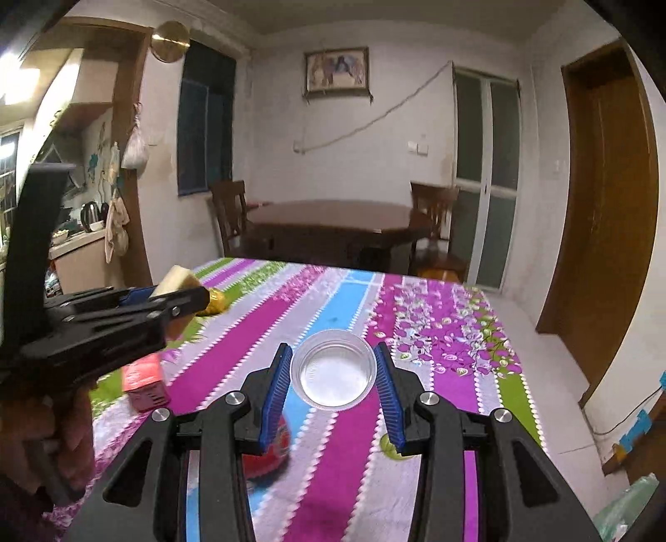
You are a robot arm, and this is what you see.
The small red-and-pink box at (145, 385) to pixel (321, 177), how far in cm? Use a full sentence.
=> The distance from the small red-and-pink box at (145, 385) to pixel (321, 177) is 219.3cm.
The small red-and-pink box at (145, 385) closer than 41cm to the lens? Yes or no?
=> Yes.
Pixel (334, 215) is how far from the camera in cm? Use a full sentence.
=> The z-distance from the camera to pixel (334, 215) is 132.9cm.
Give the depth of pixel (314, 365) relative to the camera. Give it in cm. Use a full sentence.
=> The estimated depth of pixel (314, 365) from the camera is 12.3cm.
How far is pixel (321, 177) from where the picture was taken in cm? Use a full sentence.
=> Seen from the camera, pixel (321, 177) lies at a depth of 212.7cm.
